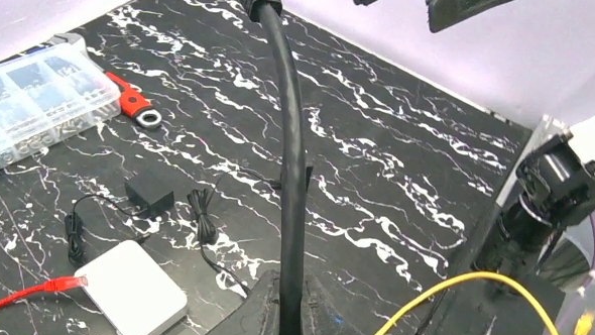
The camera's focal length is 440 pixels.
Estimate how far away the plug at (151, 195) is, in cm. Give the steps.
Actual span ~ 5.6 cm
Opposite edges: (135, 175), (164, 212)
Span in the image = sqrt((164 - 135)**2 + (212 - 175)**2) = 47 px
Depth = focal length * actual span / span in the image = 440 * 5.6 / 47 = 52.4 cm
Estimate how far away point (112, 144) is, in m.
0.581
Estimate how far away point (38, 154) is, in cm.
55.3
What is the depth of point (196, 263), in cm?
49.6
